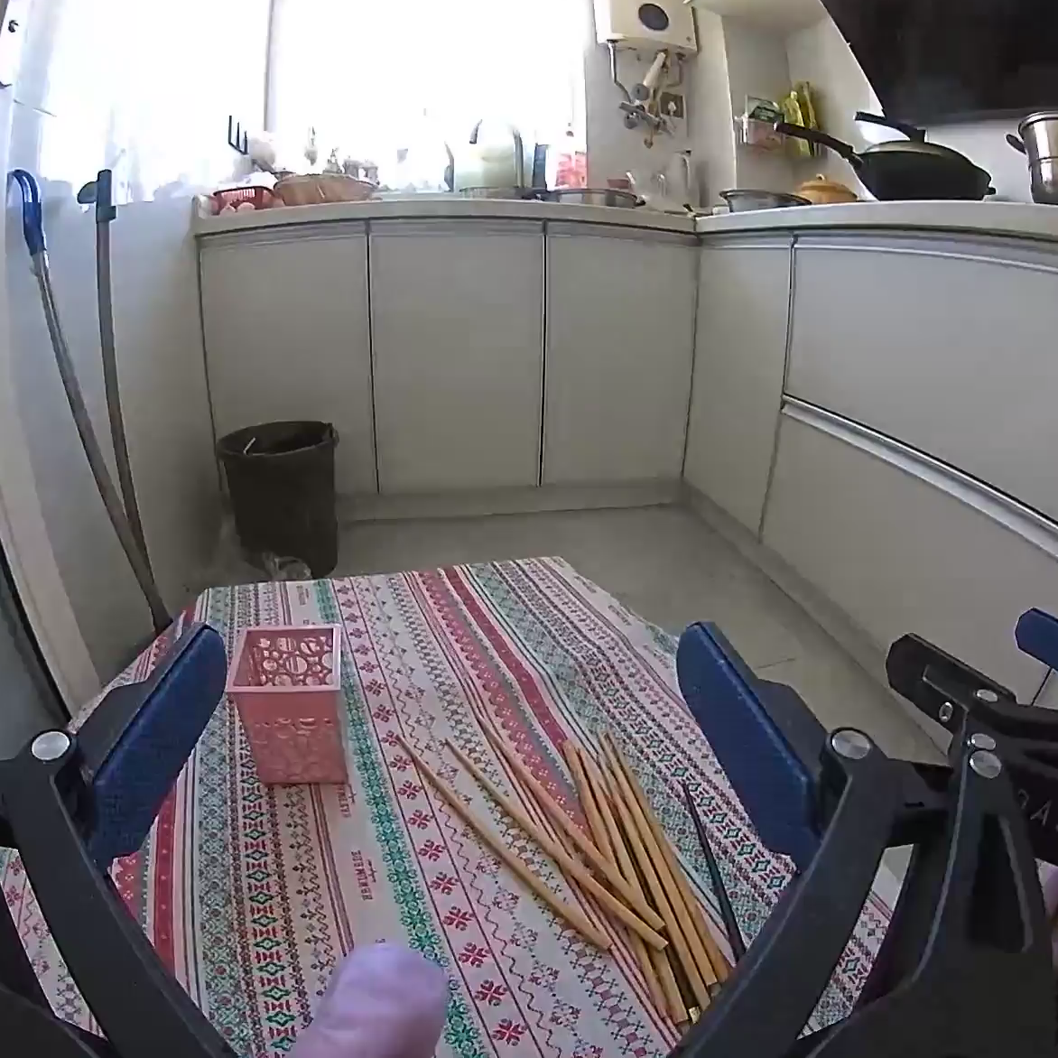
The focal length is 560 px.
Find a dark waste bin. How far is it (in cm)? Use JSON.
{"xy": [276, 465], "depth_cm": 102.4}
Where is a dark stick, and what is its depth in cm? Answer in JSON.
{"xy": [718, 885], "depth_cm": 25.6}
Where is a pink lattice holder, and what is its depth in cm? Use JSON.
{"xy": [286, 668], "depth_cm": 40.1}
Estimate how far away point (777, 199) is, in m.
1.047
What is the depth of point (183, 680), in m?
0.090
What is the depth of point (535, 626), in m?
0.549
